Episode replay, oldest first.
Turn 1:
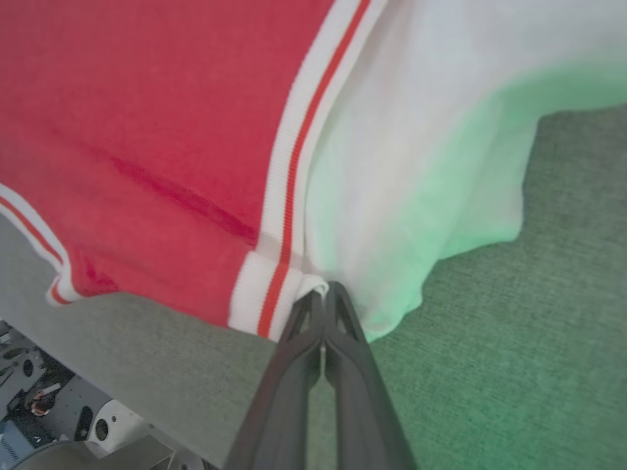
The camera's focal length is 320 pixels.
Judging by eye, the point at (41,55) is 16 cm from the camera.
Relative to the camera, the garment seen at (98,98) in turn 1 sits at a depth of 14 cm.
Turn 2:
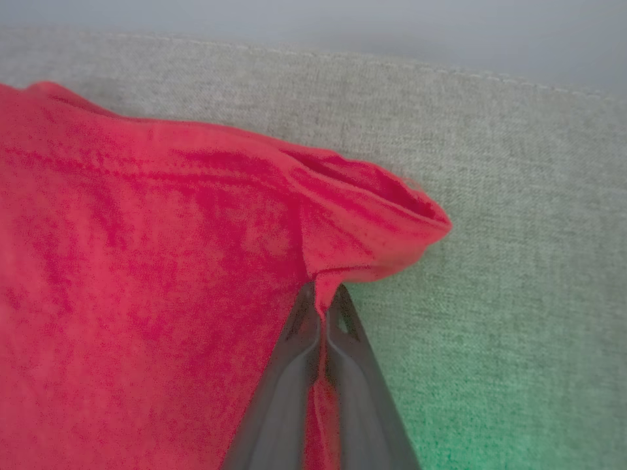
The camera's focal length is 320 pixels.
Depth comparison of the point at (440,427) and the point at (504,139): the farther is the point at (504,139).
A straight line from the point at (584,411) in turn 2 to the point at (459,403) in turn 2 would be 5 cm long.
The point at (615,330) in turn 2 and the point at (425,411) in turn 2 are 8 cm apart.
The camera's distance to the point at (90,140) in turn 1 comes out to 14 cm.
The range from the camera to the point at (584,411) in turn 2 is 11 cm.
